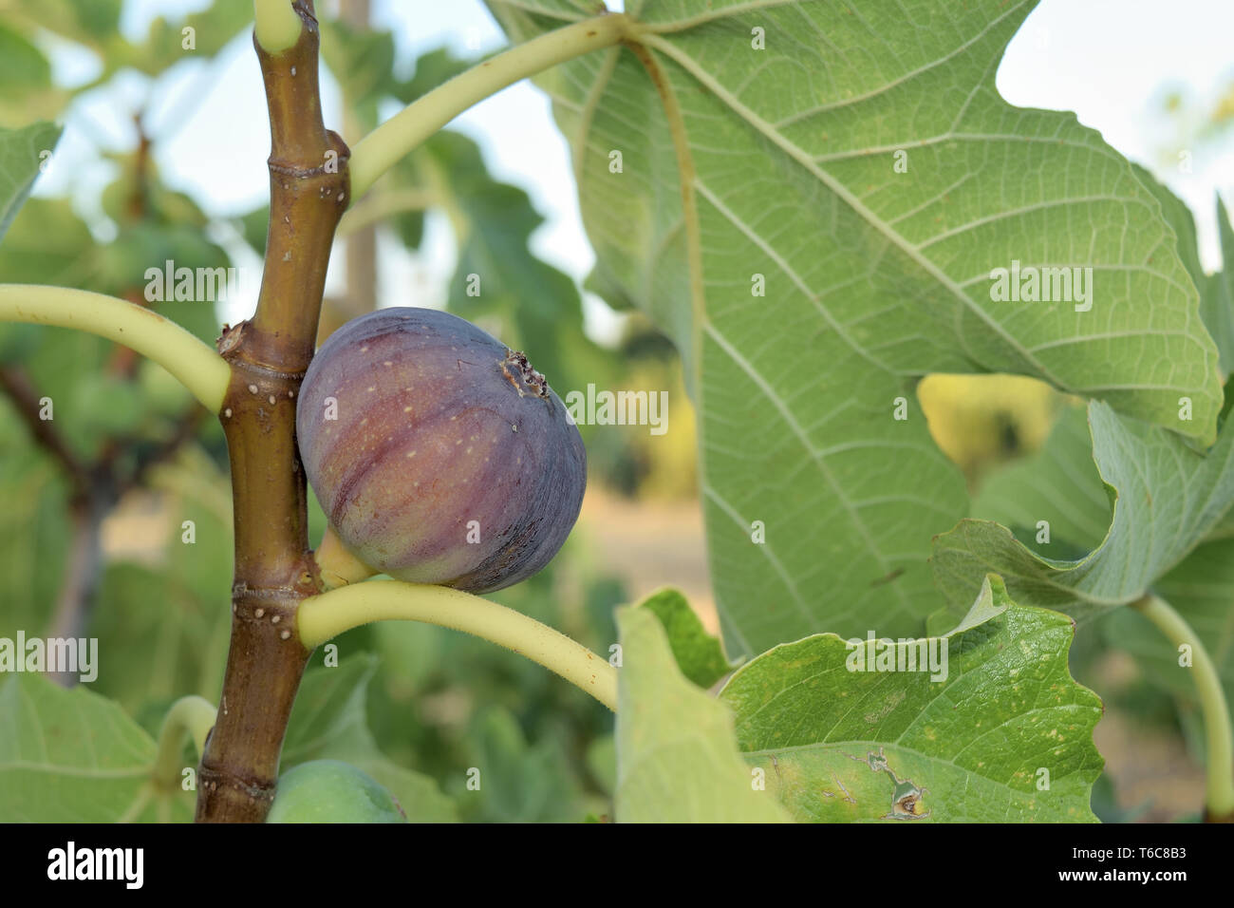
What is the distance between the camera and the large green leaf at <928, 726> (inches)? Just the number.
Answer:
10.9
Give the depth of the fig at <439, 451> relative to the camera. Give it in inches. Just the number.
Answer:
10.4
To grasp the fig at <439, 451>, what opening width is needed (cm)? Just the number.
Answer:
5.1
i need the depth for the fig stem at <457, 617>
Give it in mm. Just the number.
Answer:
265
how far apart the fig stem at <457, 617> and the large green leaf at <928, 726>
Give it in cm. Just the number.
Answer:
8.2
